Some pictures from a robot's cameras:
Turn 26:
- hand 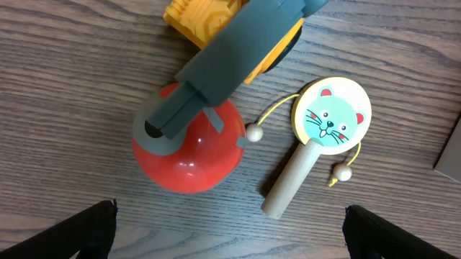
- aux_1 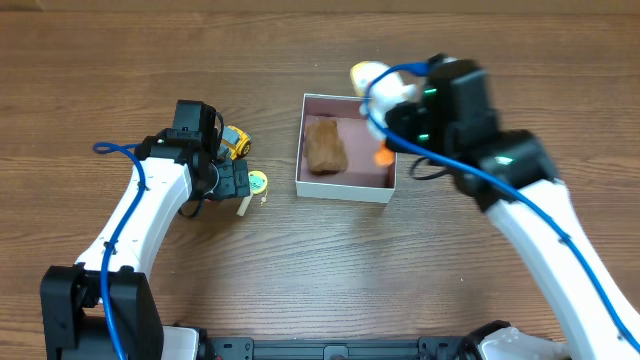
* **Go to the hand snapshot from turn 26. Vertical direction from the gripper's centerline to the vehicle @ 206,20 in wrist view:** up
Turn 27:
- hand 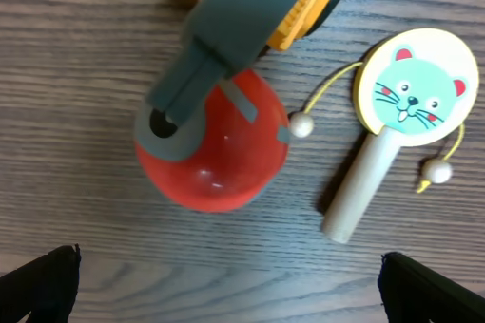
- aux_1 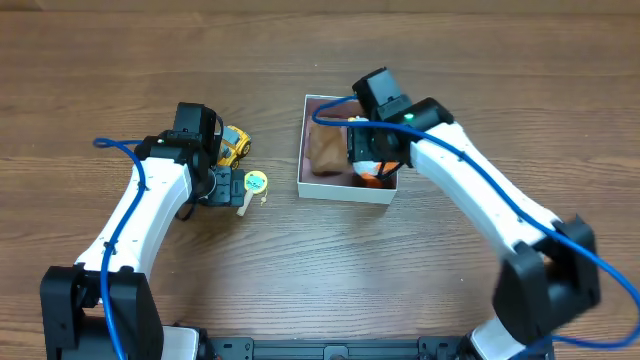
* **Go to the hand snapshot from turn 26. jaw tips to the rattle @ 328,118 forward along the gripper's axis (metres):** 0.065
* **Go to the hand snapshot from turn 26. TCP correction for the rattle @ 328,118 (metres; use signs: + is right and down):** 0.061, -0.014
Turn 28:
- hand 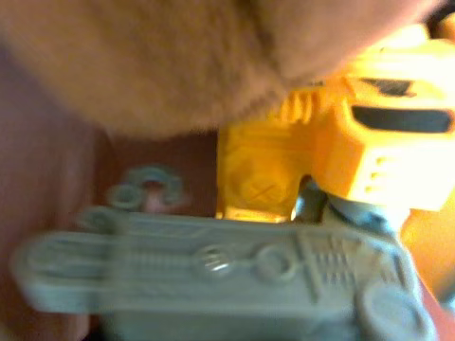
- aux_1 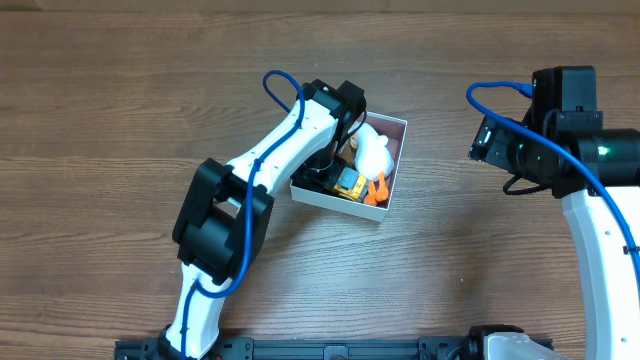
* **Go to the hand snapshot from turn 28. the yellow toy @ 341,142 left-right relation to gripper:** right
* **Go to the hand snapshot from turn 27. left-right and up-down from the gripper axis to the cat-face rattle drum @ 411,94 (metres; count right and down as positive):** 0.078, -0.037
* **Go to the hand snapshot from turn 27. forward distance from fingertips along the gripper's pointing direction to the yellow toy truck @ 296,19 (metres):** 0.029
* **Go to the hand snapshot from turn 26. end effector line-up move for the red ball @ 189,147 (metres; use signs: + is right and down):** -0.018, -0.022
